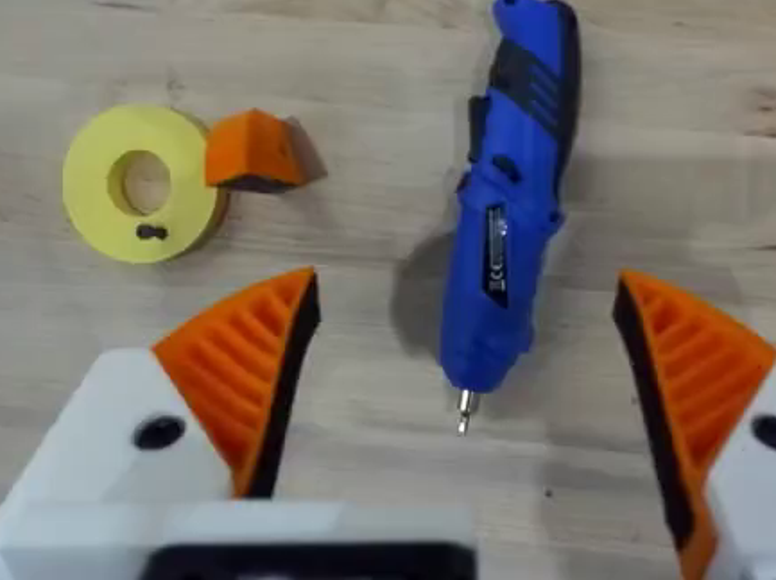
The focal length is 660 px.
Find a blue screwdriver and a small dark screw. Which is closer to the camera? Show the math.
Blue screwdriver: at (508, 221), depth ≈ 32.4 cm
Small dark screw: at (147, 230), depth ≈ 35.8 cm
Comparison: 32.4 < 35.8
Closer: blue screwdriver
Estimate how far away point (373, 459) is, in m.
0.378
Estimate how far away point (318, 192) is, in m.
0.373
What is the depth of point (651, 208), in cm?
36.1
